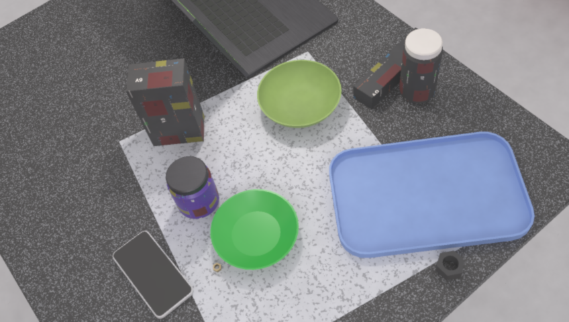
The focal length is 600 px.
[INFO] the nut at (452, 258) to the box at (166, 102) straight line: 53.7 centimetres
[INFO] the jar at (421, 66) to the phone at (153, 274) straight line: 57.3 centimetres
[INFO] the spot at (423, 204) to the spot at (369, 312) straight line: 20.9 centimetres
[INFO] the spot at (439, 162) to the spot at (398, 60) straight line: 22.0 centimetres
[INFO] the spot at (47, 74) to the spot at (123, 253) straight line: 48.1 centimetres
